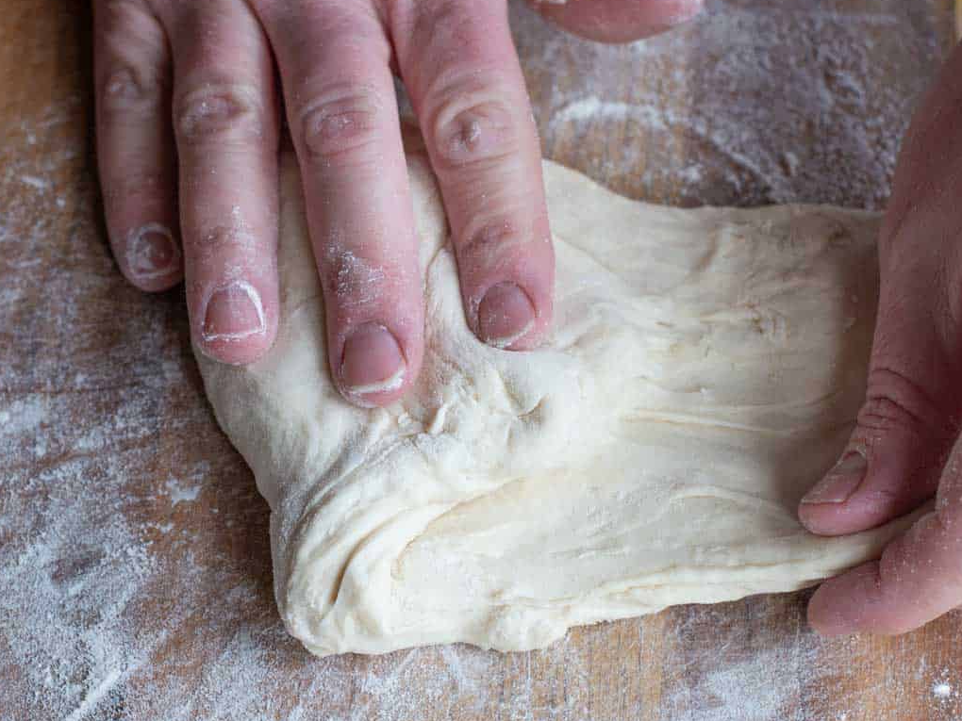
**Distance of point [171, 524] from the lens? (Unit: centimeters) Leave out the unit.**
45.2

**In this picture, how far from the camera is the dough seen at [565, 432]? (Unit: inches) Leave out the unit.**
16.9

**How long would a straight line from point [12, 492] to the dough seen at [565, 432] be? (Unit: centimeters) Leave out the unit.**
13.7

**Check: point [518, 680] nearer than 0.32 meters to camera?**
no

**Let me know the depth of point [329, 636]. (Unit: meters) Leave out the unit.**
0.423

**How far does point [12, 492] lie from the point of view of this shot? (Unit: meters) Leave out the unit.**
0.454

